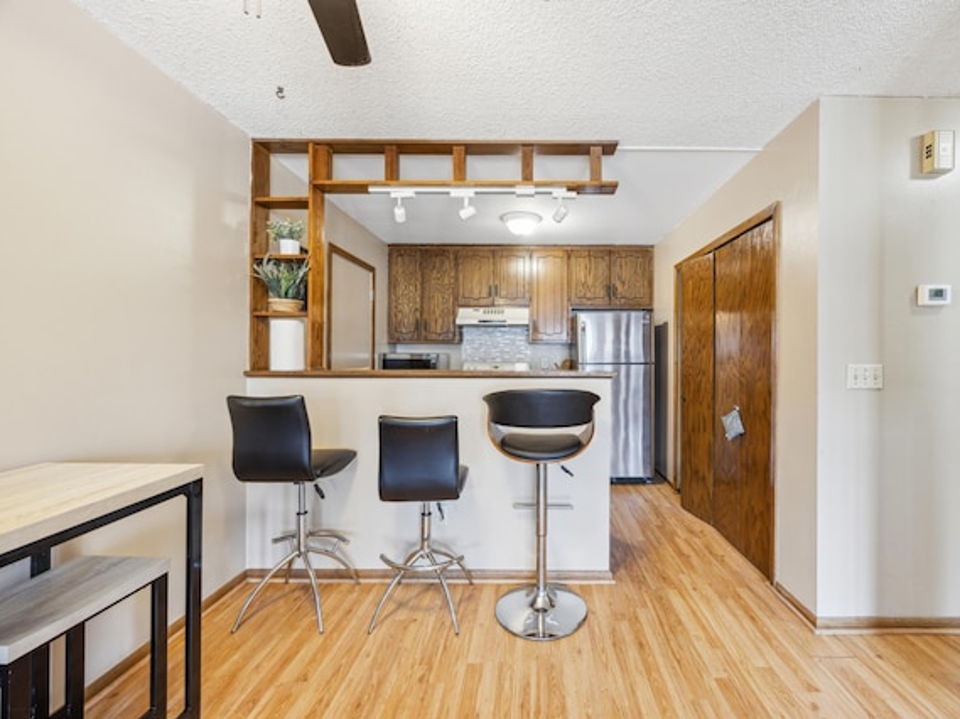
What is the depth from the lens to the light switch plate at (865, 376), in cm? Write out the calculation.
Edge pixels: (846, 376), (883, 376)
Real span across the line of sight ≈ 16.6 cm
Span in the image = 883 - 846 = 37 px
Focal length ≈ 430 px
Distance = focal length · real span / span in the image = 430 · 16.6 / 37 = 192.9 cm
